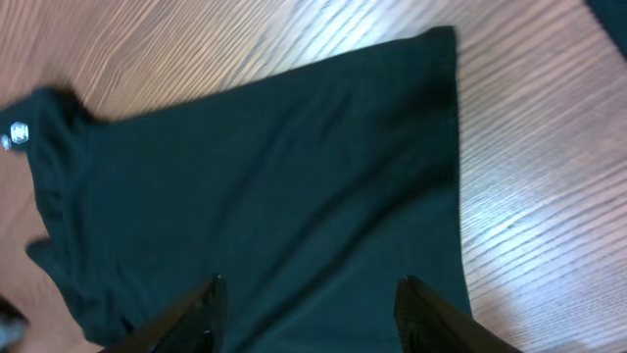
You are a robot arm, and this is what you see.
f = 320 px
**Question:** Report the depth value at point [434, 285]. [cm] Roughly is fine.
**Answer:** About 35 cm.

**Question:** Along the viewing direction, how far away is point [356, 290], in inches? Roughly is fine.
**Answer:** I'd estimate 15 in.

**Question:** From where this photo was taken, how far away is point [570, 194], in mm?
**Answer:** 280 mm or so.

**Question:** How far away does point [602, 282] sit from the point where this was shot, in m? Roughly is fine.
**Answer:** 0.30 m.

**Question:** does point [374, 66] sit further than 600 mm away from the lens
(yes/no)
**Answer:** no

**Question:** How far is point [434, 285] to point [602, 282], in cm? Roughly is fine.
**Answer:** It comes to 15 cm.

